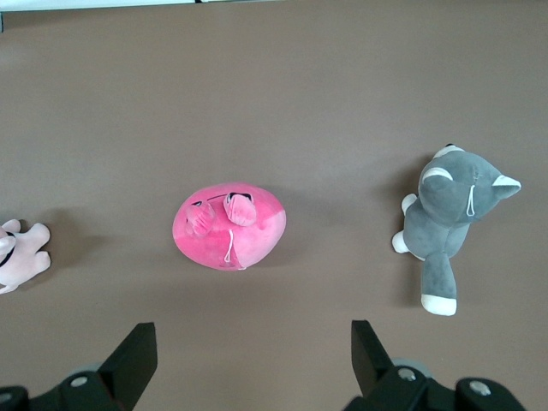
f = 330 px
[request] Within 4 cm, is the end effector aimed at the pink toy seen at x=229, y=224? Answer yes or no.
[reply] no
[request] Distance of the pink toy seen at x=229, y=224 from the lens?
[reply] approx. 48.1 cm
